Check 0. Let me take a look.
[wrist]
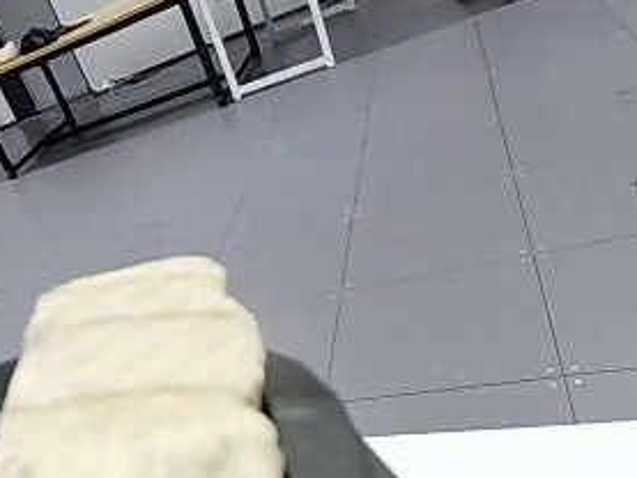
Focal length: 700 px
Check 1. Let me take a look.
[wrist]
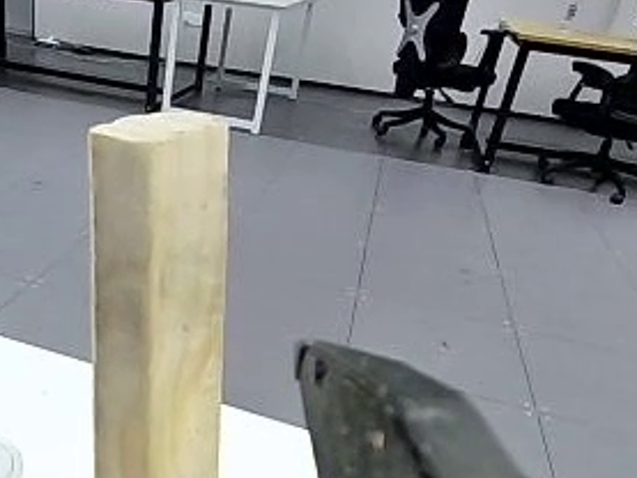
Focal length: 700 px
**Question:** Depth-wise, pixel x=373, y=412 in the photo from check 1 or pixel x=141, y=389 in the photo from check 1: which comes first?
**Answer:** Pixel x=373, y=412 in the photo from check 1

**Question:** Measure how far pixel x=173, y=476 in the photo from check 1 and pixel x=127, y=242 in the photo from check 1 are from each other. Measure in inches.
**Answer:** 2.0 inches

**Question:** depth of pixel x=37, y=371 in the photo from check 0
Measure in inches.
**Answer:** 2.7 inches

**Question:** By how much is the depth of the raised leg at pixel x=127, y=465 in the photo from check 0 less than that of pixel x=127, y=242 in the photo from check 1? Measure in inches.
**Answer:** 2.3 inches

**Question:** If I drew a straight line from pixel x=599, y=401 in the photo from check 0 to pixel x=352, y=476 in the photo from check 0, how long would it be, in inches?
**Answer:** 55.8 inches

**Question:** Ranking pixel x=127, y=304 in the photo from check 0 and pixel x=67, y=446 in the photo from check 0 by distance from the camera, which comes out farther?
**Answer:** Pixel x=127, y=304 in the photo from check 0

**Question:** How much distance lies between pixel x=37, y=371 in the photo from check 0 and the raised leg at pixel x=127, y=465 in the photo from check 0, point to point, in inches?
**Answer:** 0.7 inches

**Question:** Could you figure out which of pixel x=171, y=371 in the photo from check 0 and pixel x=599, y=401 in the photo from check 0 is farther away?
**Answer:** Pixel x=599, y=401 in the photo from check 0

